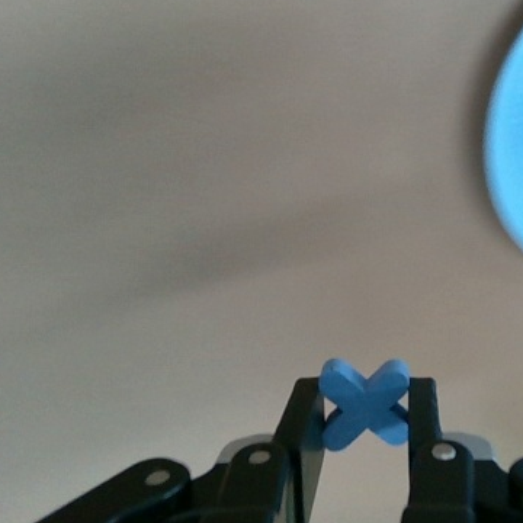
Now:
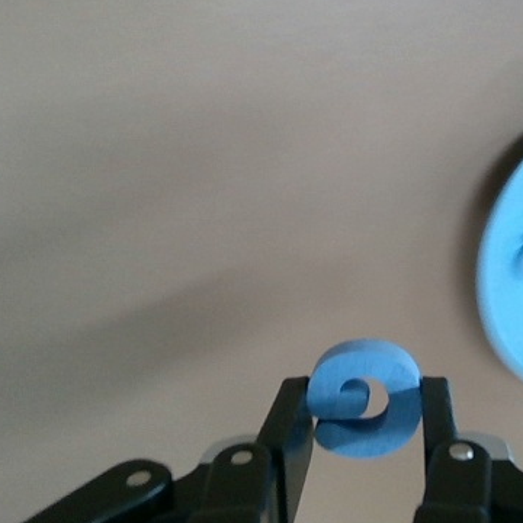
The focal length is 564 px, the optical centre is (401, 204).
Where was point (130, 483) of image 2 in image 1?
on the gripper
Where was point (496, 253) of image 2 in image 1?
[515, 107]
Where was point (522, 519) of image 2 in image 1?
on the gripper
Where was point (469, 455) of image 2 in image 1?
on the gripper
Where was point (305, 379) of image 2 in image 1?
on the gripper
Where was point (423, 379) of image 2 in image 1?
on the gripper
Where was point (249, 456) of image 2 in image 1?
on the gripper
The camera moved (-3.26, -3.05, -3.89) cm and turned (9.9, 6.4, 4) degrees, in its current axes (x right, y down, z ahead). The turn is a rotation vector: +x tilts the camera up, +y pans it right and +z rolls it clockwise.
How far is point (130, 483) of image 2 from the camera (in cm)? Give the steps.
In image 1: it moves with the camera, so can't triangulate
Depth by eye ≈ 10.6 cm
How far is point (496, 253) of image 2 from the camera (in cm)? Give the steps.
In image 1: (515, 107)
Lens distortion: small
Without the rotation = (515, 107) rotated by (-9.9, -6.4, -4) degrees = (446, 201)
Parallax in y = 201 − 253 = -52 px
Pixels from centre = 201 − 204 = -3 px
Depth = (focal length × move down − pixels from centre × move ahead) ÷ parallax = (564 × (-3.05) − (-3) × (-3.89)) ÷ (-52) = (-1720.2 − 11.67) ÷ (-52) = -1731.87 ÷ (-52) = 33.3 cm
